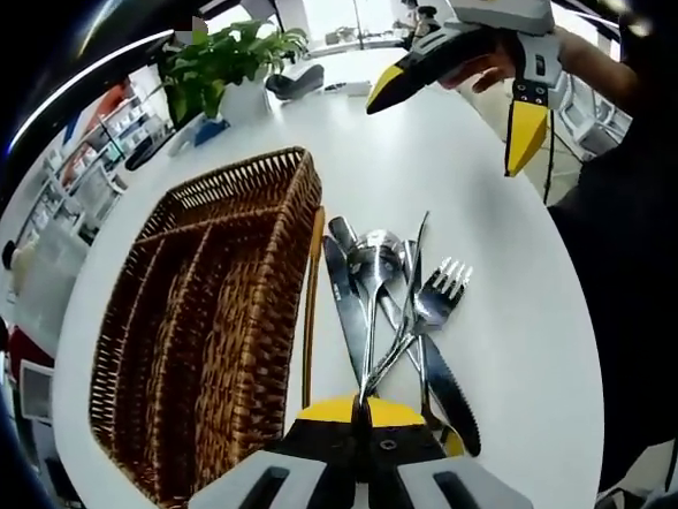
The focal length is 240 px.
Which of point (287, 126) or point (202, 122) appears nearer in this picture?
point (287, 126)

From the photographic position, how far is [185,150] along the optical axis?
59.2 centimetres

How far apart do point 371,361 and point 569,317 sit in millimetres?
169

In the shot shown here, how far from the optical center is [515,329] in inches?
5.39

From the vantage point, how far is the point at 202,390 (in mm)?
158

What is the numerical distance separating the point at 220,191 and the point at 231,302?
0.172m

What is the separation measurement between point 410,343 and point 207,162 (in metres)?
0.514

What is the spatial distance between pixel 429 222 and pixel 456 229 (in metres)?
0.025

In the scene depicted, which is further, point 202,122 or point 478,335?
point 202,122

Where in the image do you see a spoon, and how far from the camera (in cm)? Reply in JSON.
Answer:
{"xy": [375, 258], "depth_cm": 19.6}

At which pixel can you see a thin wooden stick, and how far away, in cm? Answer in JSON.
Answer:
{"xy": [309, 316], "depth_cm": 18.4}

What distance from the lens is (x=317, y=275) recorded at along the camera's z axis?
0.204 m

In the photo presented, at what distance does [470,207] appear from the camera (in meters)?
0.211

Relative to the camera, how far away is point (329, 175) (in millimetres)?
287

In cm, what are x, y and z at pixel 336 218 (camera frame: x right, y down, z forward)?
(-0.2, -3.5, 23.3)

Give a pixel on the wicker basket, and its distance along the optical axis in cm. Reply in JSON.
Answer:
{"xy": [291, 270], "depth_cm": 18.8}

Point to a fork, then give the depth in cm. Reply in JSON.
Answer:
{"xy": [439, 291], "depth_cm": 15.8}

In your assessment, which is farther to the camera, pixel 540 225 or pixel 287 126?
pixel 287 126

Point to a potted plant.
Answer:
[222,60]

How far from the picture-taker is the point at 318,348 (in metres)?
0.167

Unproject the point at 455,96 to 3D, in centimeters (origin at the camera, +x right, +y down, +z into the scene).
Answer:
(23.9, -35.5, 40.4)

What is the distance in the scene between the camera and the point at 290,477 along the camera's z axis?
0.043 m
